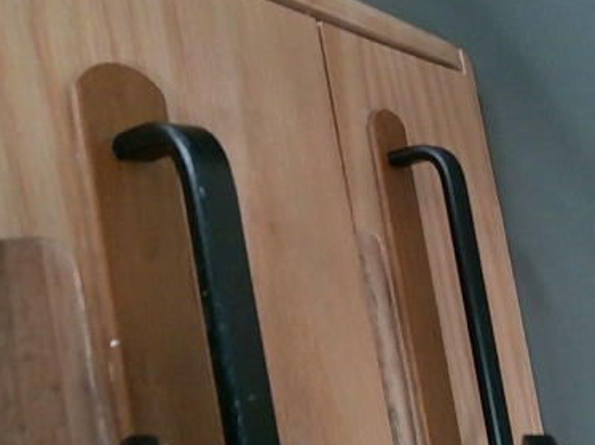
From the lens, the spot at [495, 55] is about 0.382 m away.
Going straight from the spot at [2, 147] to the spot at [495, 55] covers 0.314 m.
As for the spot at [445, 88] and the spot at [2, 147], the farther away is the spot at [445, 88].
The spot at [351, 45] and the spot at [445, 88] sit about 0.094 m from each other.
From the lens, the spot at [233, 327] is about 0.148 m away.
Comparing how far the spot at [18, 129] and the spot at [575, 224] are from the camera, the farther is the spot at [575, 224].
The spot at [351, 45] lies at roughly 0.278 m from the camera.
